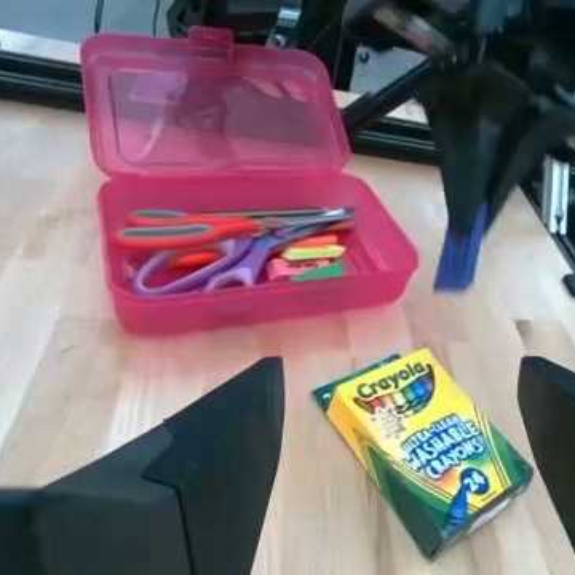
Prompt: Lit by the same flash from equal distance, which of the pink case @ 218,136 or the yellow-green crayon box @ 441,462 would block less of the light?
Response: The yellow-green crayon box.

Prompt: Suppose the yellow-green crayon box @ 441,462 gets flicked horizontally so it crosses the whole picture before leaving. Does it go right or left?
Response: Left.

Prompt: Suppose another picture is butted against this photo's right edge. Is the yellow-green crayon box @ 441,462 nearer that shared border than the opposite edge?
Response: Yes.

